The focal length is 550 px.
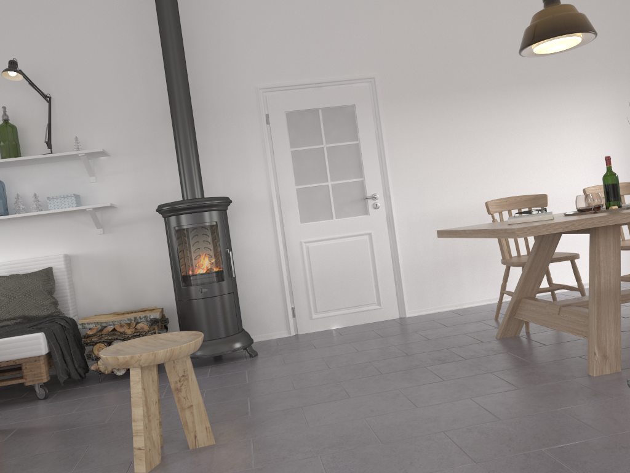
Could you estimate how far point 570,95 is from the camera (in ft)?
16.0

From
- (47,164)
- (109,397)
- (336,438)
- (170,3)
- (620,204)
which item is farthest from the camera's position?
(47,164)

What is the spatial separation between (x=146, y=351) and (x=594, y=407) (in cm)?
185

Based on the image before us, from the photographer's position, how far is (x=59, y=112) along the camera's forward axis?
428 cm

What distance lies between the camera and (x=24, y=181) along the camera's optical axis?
4.24 meters

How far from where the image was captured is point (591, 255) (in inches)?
111

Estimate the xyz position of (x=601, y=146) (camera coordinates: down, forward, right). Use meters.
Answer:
(-0.82, 4.94, 2.59)

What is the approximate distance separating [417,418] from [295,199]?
252 cm

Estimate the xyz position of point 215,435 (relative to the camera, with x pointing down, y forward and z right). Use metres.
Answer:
(0.90, 2.48, -0.45)

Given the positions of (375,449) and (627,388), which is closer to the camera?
(375,449)

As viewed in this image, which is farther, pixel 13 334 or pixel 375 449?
pixel 13 334

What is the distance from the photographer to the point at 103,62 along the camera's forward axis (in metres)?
4.32

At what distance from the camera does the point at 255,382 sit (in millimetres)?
3273

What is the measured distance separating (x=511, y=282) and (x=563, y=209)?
82 centimetres

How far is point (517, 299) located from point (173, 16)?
3098 millimetres

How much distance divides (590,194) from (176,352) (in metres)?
2.36

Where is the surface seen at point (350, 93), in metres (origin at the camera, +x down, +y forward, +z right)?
(-1.20, 4.61, 0.30)

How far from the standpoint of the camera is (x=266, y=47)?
4.51m

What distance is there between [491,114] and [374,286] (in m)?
1.82

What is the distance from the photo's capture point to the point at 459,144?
475cm

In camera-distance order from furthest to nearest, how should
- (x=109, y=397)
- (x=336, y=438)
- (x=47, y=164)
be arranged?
(x=47, y=164) → (x=109, y=397) → (x=336, y=438)

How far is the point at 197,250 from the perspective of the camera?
3.84m

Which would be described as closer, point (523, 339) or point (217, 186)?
point (523, 339)
